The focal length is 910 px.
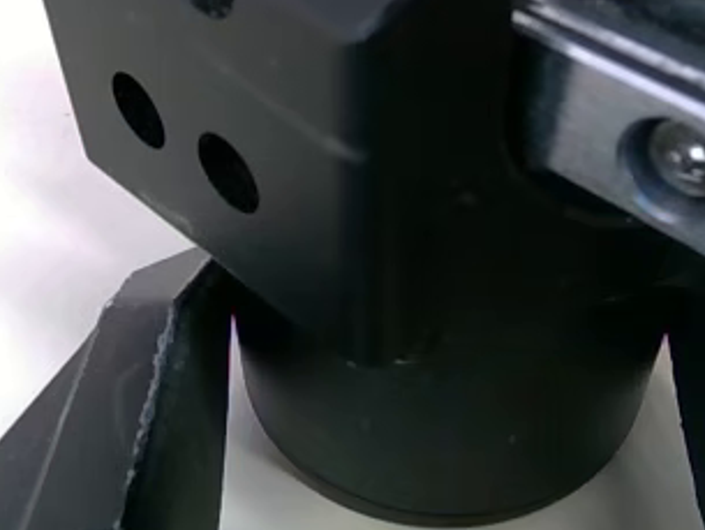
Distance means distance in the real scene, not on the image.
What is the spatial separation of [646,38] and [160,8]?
0.105 feet

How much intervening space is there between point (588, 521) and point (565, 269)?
4.1 cm

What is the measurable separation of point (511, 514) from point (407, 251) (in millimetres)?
47

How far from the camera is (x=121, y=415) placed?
0.07 metres

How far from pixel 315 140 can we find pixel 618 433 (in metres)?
0.06

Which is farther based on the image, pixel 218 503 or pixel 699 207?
pixel 218 503

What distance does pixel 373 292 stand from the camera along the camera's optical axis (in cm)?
6.2

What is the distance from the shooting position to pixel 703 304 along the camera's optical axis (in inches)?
3.10

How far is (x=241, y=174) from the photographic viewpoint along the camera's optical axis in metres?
0.07

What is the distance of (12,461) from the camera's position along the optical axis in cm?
6.5

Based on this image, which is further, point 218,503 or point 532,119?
point 218,503

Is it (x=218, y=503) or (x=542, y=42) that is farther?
(x=218, y=503)

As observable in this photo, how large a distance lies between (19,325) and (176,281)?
0.140 ft

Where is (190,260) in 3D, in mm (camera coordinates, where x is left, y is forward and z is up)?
(14, 80, 1)

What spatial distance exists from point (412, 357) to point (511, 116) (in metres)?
0.02

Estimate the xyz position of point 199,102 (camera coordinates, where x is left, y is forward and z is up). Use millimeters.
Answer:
(11, 63, 11)

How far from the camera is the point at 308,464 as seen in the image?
9.6cm

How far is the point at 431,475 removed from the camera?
87mm

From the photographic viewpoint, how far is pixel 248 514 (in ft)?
0.32

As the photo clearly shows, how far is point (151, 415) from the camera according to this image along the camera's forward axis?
6.5 centimetres

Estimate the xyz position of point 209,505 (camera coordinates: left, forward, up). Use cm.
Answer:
(1.2, 7.7, -2.0)
